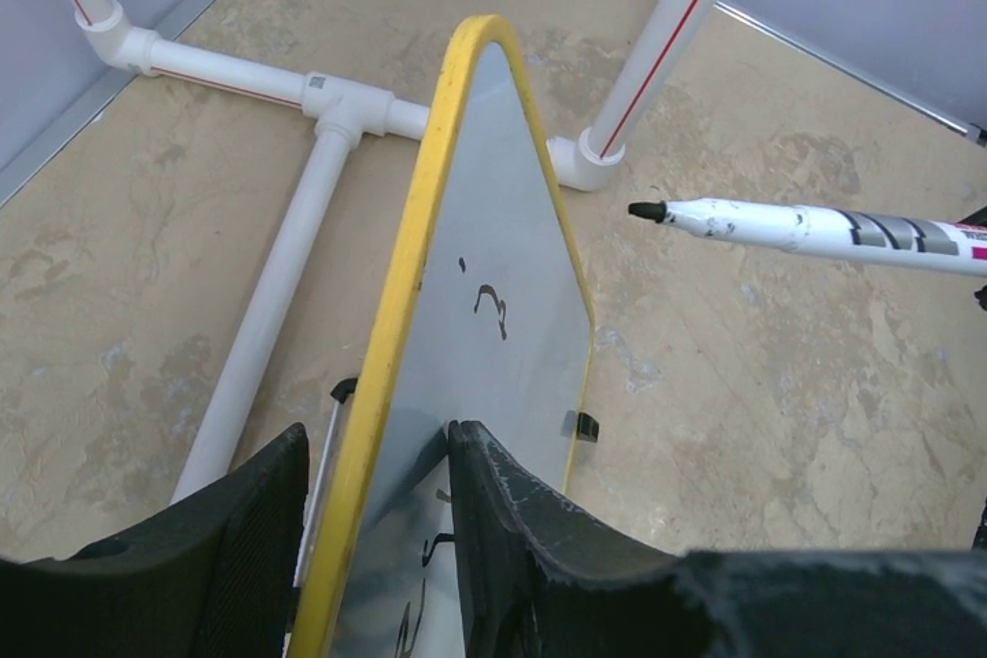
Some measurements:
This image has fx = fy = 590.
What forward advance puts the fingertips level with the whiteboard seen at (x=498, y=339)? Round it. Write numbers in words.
four centimetres

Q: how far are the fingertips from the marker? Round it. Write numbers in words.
eleven centimetres

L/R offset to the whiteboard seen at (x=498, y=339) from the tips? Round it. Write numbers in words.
right three centimetres

